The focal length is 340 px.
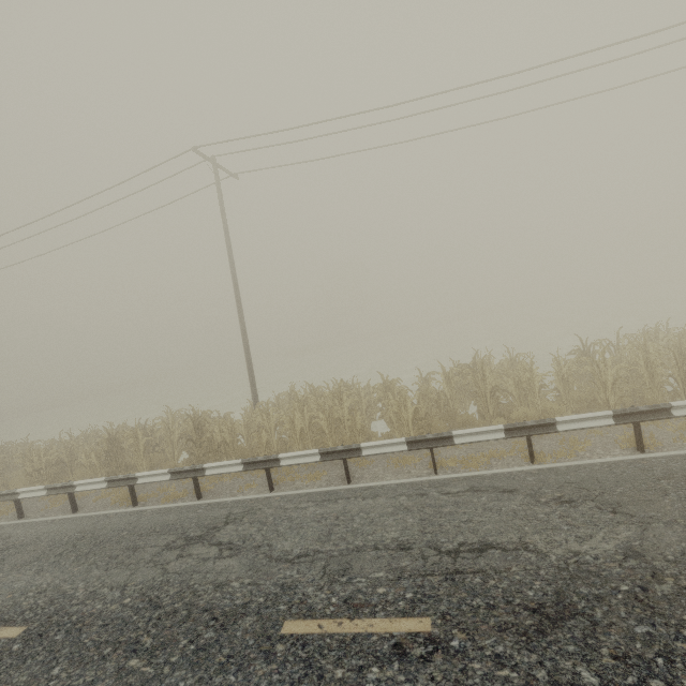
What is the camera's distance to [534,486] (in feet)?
20.0

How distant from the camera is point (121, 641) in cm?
442

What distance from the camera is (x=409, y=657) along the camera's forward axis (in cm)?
346

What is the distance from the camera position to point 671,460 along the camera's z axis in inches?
240

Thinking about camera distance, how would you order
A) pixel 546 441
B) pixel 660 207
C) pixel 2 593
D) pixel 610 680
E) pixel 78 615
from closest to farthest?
pixel 610 680 → pixel 78 615 → pixel 2 593 → pixel 546 441 → pixel 660 207

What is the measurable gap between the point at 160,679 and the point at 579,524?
18.3 ft

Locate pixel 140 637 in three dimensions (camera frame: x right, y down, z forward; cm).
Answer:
(-261, 380, 443)

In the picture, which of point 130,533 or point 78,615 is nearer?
point 78,615

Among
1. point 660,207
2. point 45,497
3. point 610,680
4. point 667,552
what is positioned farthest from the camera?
point 660,207

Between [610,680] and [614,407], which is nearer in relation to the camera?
[610,680]

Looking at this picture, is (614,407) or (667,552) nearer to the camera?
(667,552)

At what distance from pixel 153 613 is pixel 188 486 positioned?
18.5ft

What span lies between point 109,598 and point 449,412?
8.96 m

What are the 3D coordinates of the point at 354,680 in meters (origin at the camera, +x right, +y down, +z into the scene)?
(0.11, 3.30, 3.36)

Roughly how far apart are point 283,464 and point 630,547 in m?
6.27

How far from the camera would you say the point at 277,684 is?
3.47 m

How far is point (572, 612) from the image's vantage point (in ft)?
11.7

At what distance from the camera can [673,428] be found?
739 cm

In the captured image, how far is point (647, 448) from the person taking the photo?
22.8ft

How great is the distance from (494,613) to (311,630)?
208 cm

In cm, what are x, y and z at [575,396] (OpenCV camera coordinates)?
(628, 144, 929)

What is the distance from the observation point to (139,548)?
668cm
